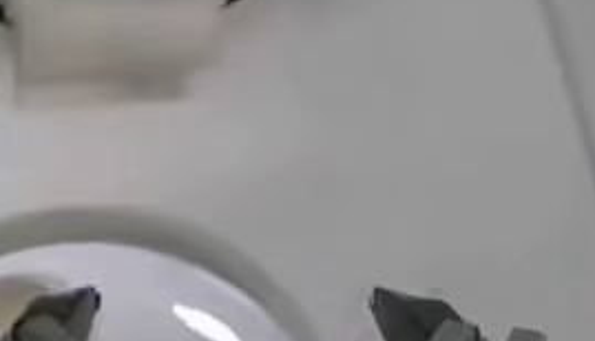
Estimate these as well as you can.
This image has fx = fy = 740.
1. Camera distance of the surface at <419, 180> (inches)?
about 20.2 inches
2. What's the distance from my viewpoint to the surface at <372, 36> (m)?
about 0.530 metres
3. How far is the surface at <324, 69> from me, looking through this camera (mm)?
about 513 millimetres
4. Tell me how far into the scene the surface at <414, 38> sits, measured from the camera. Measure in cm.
about 54.0 centimetres
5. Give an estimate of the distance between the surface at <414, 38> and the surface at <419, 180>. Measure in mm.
about 105 millimetres
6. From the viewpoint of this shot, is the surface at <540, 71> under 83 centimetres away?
yes
